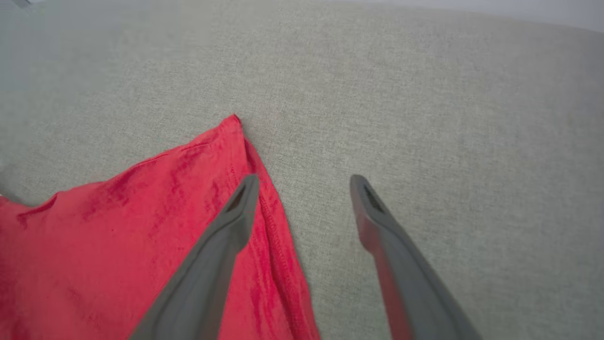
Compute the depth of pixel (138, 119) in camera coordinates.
Approximately 23.4 centimeters.
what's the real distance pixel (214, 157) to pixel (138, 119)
Looks like 11.0 centimeters.
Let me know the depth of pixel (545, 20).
32.5 centimeters, roughly.
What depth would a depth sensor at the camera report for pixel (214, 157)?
The camera is 19.5 centimeters from pixel (214, 157).
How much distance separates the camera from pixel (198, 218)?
I'd say 17.9 centimeters.
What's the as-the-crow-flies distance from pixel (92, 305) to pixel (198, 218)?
~10.4 centimeters
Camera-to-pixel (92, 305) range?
16.6 centimeters from the camera.
